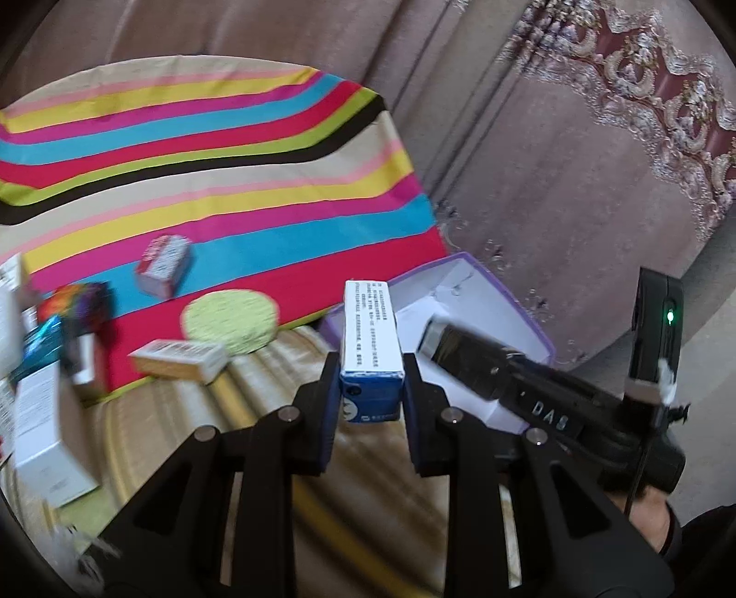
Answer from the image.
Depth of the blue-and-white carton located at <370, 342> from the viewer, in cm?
12.0

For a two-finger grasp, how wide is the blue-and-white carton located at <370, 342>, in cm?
2.5

